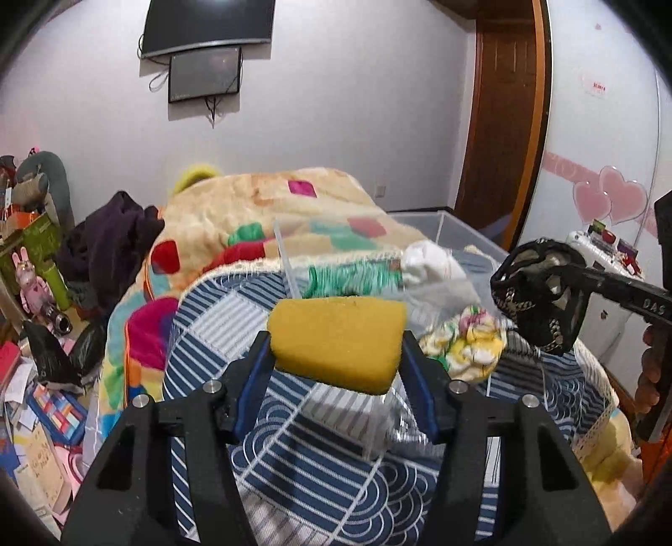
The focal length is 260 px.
Q: What distance is there between the white cloth at (x=427, y=262) and the yellow sponge at (x=337, y=342)? [cm]
A: About 21.5 centimeters.
Q: distance camera the bed at (x=319, y=474)
[cm]
A: About 13.6 centimeters.
Q: Could you tell me how far apart the spot at pixel (x=474, y=92) and the bed at (x=319, y=474) really are? [cm]
A: About 254.9 centimeters.
Q: Distance of the spot at pixel (x=519, y=379) relative to the patchwork blanket at (x=268, y=205)? [cm]
A: About 67.2 centimeters.
Q: How far into the scene is the spot at pixel (x=153, y=261), counting from the camera? [cm]
A: About 51.5 centimeters.
